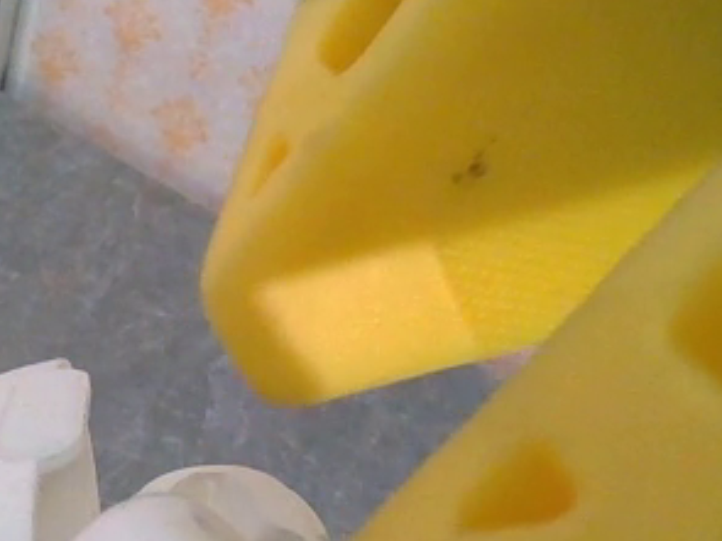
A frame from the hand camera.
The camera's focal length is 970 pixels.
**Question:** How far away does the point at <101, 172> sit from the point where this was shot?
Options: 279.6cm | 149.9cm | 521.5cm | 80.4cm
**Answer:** 80.4cm

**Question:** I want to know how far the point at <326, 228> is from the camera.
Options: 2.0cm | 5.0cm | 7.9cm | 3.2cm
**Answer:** 7.9cm

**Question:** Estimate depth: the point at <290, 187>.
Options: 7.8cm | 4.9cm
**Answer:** 7.8cm

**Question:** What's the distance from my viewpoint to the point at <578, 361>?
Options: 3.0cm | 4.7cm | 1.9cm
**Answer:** 4.7cm

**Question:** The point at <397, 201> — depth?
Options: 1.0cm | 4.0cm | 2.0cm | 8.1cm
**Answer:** 8.1cm

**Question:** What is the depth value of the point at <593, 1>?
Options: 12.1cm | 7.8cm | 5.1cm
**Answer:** 7.8cm

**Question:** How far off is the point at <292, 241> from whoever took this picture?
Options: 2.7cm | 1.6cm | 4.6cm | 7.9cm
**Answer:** 7.9cm

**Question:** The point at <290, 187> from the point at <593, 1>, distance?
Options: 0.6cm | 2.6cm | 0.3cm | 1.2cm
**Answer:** 2.6cm

